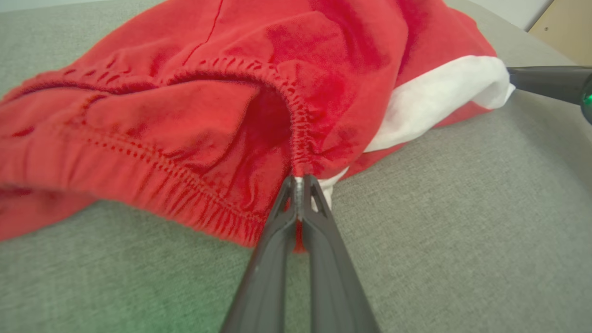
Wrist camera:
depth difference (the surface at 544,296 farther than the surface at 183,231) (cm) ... 2.1
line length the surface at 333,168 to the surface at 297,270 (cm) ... 5.0
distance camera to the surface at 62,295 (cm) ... 7.7
